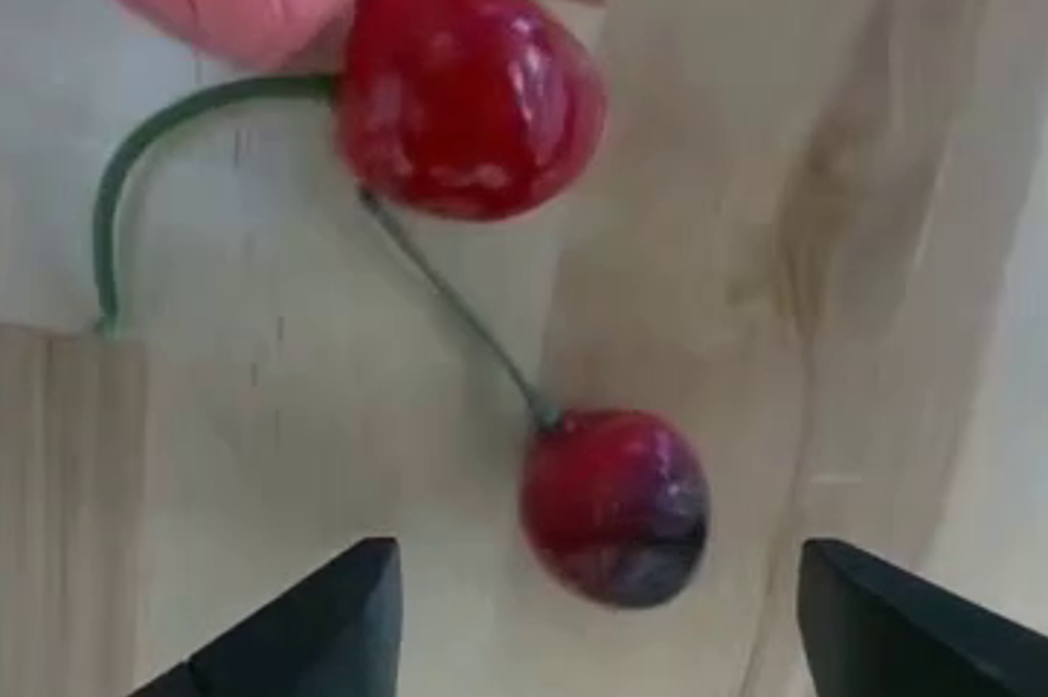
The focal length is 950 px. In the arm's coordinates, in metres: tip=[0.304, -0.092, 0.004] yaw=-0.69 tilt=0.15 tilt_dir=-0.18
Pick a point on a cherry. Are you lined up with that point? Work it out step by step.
Cherry: pixel (471, 88)
Going straight down, the gripper lands at: (627, 578)
Offset right in the picture ≈ -0.018 m
Offset up in the picture ≈ 0.053 m
Picture right, in the arm's axes = (cos(yaw), sin(yaw)) = (cos(-0.69), sin(-0.69)) = (0.771, -0.637)
Picture up, in the arm's axes = (-sin(yaw), cos(yaw)) = (0.637, 0.771)
Move = offset right * picture right + offset up * picture up = -0.018 * (0.771, -0.637) + 0.053 * (0.637, 0.771) = (0.020, 0.052) m
Target = tip + move = (0.304, -0.092) + (0.020, 0.052) = (0.324, -0.040) m
Length of the move = sqrt(0.020^2 + 0.052^2) = 0.056 m
Lined up (within 0.02 m)? 0.056 >= 0.02, so no
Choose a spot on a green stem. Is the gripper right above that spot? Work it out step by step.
Green stem: pixel (312, 85)
Going straight down, the gripper lands at: (627, 578)
Offset right in the picture ≈ -0.033 m
Offset up in the picture ≈ 0.054 m
Picture right, in the arm's axes = (cos(yaw), sin(yaw)) = (cos(-0.69), sin(-0.69)) = (0.771, -0.637)
Picture up, in the arm's axes = (-sin(yaw), cos(yaw)) = (0.637, 0.771)
Move = offset right * picture right + offset up * picture up = -0.033 * (0.771, -0.637) + 0.054 * (0.637, 0.771) = (0.009, 0.063) m
Target = tip + move = (0.304, -0.092) + (0.009, 0.063) = (0.313, -0.029) m
Length of the move = sqrt(0.009^2 + 0.063^2) = 0.064 m
Lined up (within 0.02 m)? 0.064 >= 0.02, so no
